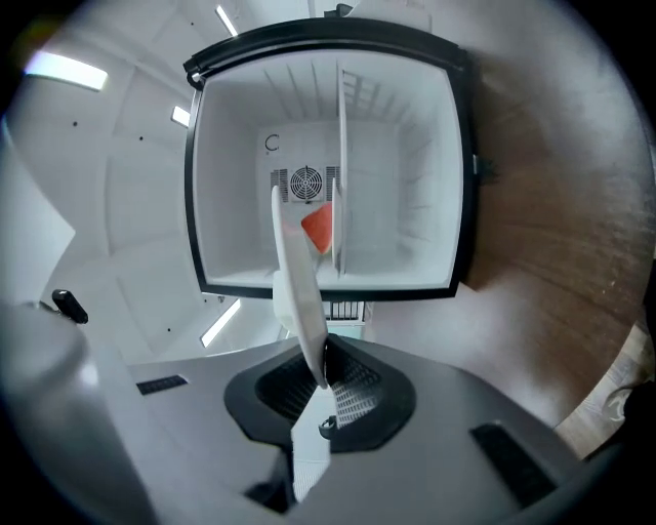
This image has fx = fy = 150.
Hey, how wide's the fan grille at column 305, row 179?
0.085 metres
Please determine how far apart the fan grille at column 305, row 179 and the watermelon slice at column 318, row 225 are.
0.188 metres
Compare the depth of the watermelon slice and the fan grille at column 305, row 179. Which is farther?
The fan grille
